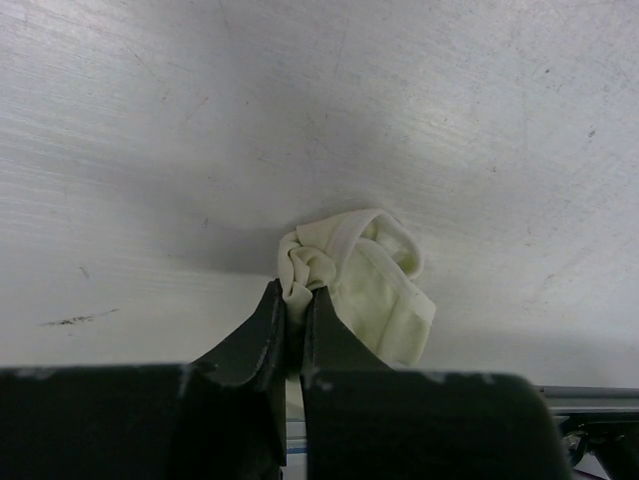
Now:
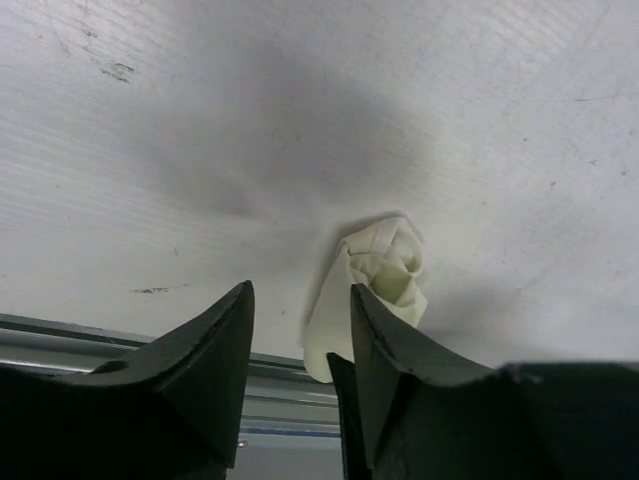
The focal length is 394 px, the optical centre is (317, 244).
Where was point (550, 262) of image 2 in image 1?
[591, 239]
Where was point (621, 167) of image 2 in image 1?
out of view
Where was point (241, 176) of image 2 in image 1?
[140, 165]
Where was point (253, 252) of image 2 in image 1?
[188, 264]
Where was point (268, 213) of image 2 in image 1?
[193, 212]
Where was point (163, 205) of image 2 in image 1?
[44, 215]
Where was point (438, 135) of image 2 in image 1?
[416, 76]
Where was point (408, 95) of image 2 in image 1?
[360, 16]
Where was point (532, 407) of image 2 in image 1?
on the gripper
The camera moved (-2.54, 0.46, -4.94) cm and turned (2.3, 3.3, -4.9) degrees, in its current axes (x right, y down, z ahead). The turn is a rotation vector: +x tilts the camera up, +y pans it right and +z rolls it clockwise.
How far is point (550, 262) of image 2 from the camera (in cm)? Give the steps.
In image 1: (591, 239)
Lens distortion: small
Corrected for the turn = (591, 239) rotated by (-2.3, -3.3, 4.9) degrees = (558, 276)
Parallax in y = 276 - 262 = 14 px
Pixels from centre = 276 - 244 = 32 px
Depth = (focal length * move down - pixels from centre * move ahead) / parallax = (394 * 0.46 - 32 * (-4.94)) / 14 = (181.24 - (-158.08)) / 14 = 339.32 / 14 = 24.2 cm
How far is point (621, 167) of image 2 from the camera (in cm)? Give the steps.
In image 1: out of view, so can't triangulate
Estimated depth ≈ 19.7 cm
